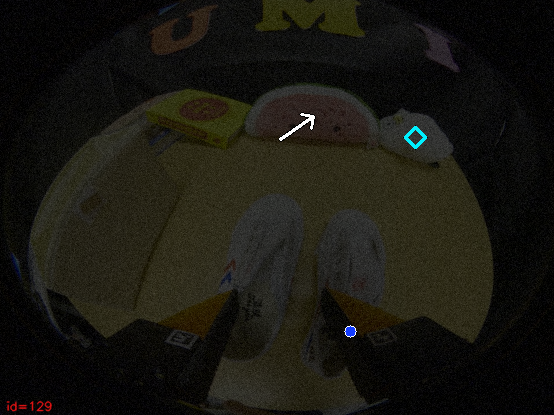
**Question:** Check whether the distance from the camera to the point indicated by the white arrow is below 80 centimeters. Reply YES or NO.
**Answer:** YES.

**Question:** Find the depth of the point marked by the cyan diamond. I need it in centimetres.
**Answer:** 29.0 centimeters.

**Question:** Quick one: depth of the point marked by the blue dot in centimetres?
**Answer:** 7.4 centimeters.

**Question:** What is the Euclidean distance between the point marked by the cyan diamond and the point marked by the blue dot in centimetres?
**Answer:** 42.4 centimeters.

